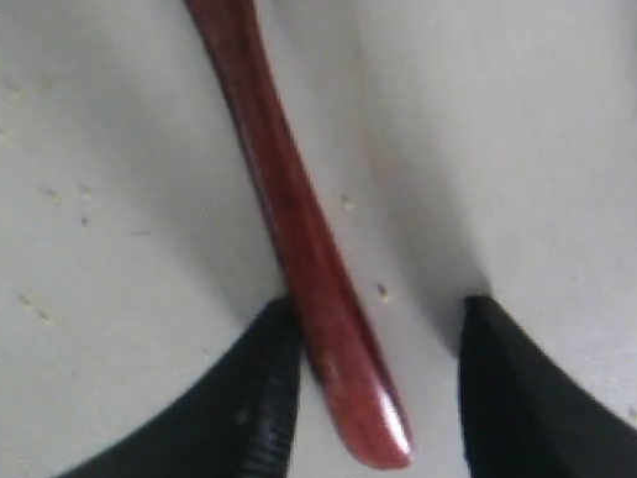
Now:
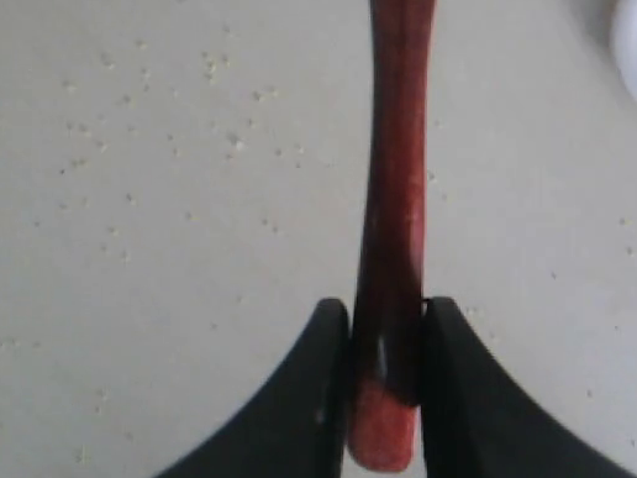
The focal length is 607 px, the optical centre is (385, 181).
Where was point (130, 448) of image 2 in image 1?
out of view
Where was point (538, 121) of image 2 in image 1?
[538, 229]
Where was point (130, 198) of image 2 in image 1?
out of view
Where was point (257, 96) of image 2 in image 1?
[13, 87]
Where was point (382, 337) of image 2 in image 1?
moved
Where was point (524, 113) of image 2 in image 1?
[514, 210]
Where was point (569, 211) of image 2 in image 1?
hidden
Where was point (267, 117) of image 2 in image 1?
[32, 129]
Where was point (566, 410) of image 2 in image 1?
out of view
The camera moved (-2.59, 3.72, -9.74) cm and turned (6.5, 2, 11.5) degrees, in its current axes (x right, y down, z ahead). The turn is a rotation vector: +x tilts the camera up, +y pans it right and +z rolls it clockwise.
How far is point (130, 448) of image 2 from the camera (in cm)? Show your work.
Same point in image 1: out of view, so can't triangulate
Depth: about 23.8 cm
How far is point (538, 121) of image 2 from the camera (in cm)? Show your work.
Same point in image 1: (538, 229)
Lens distortion: small
Corrected for the turn = (538, 229) rotated by (-6.5, -2, -11.5) degrees = (531, 268)
Shift in y = 268 - 121 = 147 px
Pixels from centre = 268 - 181 = 87 px
Depth = (focal length * move down - pixels from centre * move ahead) / shift = (607 * 3.72 - 87 * (-9.74)) / 147 = (2258.04 - (-847.38)) / 147 = 3105.42 / 147 = 21.1 cm
